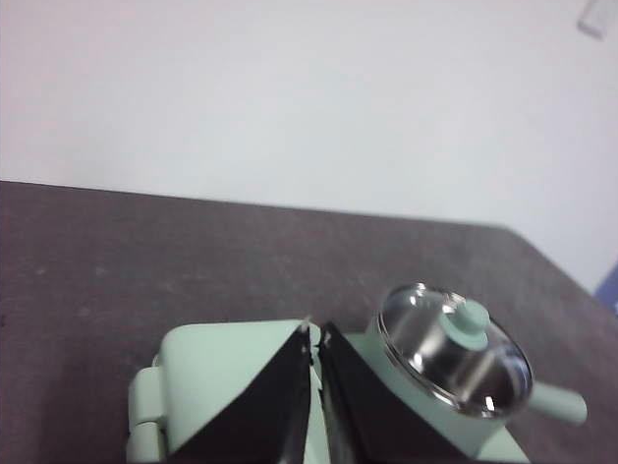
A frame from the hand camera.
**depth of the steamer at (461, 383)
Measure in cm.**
40.4 cm

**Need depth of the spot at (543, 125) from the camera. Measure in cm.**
99.0 cm

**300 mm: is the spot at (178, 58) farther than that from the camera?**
yes

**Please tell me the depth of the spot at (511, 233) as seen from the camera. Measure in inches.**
43.6 in

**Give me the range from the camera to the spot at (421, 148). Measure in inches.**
35.4 in

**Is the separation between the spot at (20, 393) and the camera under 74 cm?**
yes

